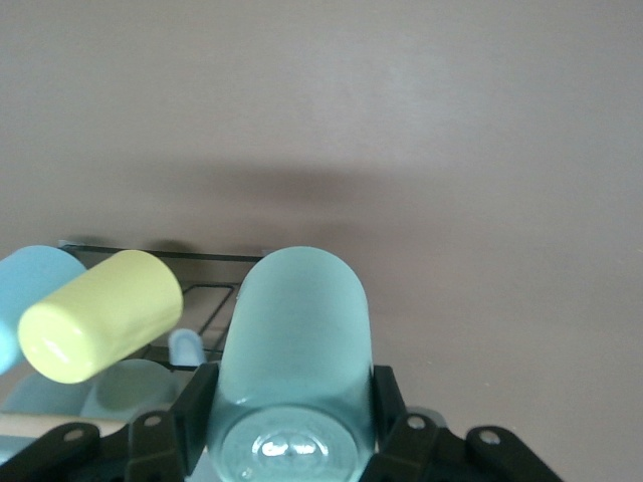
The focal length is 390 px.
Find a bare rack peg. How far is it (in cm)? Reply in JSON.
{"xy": [183, 346], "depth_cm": 35.2}
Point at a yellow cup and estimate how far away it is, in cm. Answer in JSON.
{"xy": [101, 314], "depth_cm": 24.6}
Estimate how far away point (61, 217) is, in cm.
38.5
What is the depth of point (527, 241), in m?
0.373
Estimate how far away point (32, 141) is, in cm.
36.5
